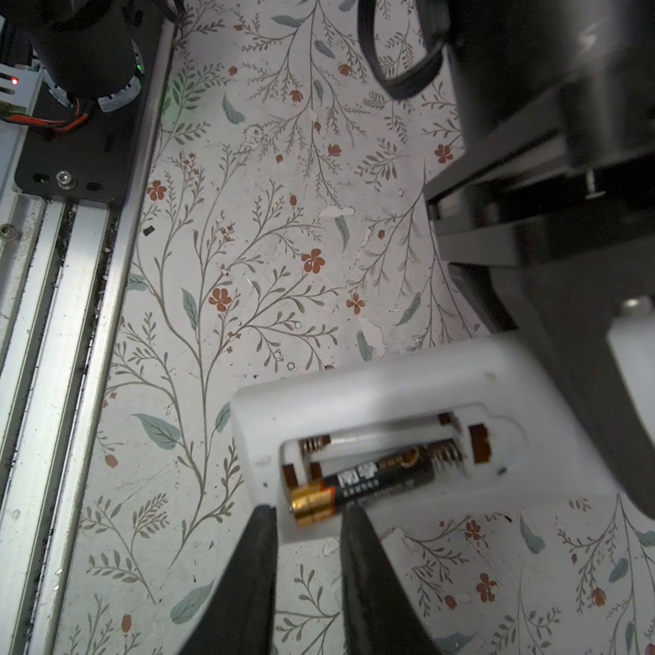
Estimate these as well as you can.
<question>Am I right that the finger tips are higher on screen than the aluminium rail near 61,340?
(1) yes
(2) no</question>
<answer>2</answer>
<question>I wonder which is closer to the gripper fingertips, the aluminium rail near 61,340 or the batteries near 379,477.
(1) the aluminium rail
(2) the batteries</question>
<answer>2</answer>
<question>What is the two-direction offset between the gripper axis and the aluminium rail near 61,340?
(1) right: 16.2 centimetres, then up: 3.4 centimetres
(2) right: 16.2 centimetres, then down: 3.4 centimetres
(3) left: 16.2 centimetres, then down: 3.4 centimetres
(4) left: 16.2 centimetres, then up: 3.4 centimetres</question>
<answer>3</answer>
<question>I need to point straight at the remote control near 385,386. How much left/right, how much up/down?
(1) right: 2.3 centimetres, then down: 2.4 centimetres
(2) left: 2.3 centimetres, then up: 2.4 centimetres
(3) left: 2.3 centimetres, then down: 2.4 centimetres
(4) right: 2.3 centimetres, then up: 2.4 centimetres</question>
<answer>4</answer>
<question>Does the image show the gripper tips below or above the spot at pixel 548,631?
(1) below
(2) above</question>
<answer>2</answer>
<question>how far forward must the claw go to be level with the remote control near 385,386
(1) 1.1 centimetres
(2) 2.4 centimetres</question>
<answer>2</answer>
